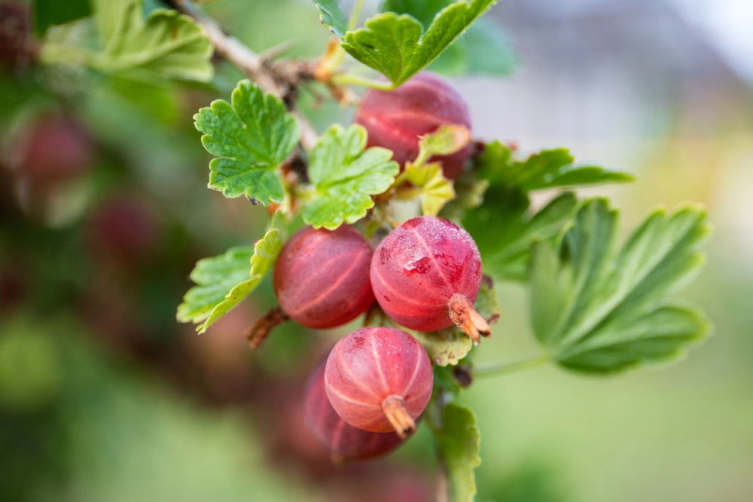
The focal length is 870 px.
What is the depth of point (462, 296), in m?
0.124
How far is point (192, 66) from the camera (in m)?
0.168
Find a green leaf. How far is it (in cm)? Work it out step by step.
Position in the image: (618, 289)
Edge pixels: (540, 340), (708, 232)
Span in the image = √((708 - 540)² + (340 - 232)²) = 200 px
True span ≈ 4.0 cm
Depth = focal length × true span / span in the image = 870 × 4.0 / 200 = 17.4 cm
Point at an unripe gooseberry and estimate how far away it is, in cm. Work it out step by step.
Position in the image: (428, 276)
Edge pixels: (394, 229), (477, 342)
Span in the image = √((477 - 394)² + (342 - 229)²) = 140 px
True span ≈ 2.0 cm
Depth = focal length × true span / span in the image = 870 × 2.0 / 140 = 12.4 cm
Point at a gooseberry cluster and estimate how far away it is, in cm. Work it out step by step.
Position in the image: (384, 277)
Edge pixels: (351, 457), (426, 75)
Span in the image = √((426 - 351)² + (457 - 75)²) = 389 px
True span ≈ 5.7 cm
Depth = focal length × true span / span in the image = 870 × 5.7 / 389 = 12.7 cm
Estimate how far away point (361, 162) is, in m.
0.140
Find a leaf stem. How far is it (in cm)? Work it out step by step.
Position in the image: (508, 366)
Edge pixels: (473, 372), (548, 360)
Span in the image = √((548 - 473)² + (372 - 360)²) = 76 px
True span ≈ 1.5 cm
Depth = focal length × true span / span in the image = 870 × 1.5 / 76 = 17.2 cm
